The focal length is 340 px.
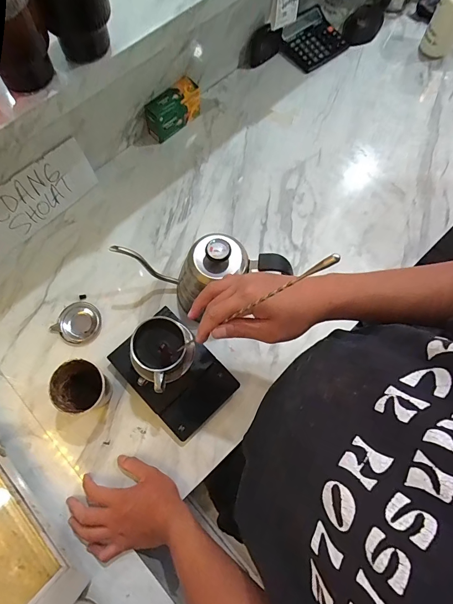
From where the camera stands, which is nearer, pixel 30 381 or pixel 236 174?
pixel 30 381

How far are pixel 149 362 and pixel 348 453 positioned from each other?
0.951 ft

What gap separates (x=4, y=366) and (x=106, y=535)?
31.4cm

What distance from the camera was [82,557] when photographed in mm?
455

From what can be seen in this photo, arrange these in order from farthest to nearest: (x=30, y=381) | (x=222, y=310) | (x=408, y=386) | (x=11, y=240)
(x=11, y=240) → (x=30, y=381) → (x=222, y=310) → (x=408, y=386)

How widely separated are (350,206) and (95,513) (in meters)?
0.687

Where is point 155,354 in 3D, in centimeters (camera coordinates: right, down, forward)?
(-9.8, 7.3, 45.9)

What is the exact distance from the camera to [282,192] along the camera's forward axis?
2.309ft

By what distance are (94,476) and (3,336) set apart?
28.7 cm

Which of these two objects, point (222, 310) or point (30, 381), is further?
point (30, 381)

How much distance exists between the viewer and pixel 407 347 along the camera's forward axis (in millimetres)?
287

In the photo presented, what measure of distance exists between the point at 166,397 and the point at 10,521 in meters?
0.252

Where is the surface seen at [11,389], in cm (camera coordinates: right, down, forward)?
(-35.5, 14.5, 53.2)

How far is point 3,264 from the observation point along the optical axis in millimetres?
600

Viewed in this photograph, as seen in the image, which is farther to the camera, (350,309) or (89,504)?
(89,504)

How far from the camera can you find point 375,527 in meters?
0.183

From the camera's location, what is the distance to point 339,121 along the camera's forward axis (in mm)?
763

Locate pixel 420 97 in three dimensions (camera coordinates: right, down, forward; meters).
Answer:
(0.413, -0.438, 0.797)

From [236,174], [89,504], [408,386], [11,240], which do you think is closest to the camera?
[408,386]

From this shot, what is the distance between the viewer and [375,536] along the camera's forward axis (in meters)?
0.180

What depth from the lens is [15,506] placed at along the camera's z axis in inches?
16.51

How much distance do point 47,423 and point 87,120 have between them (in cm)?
51.4

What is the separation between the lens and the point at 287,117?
0.773 m
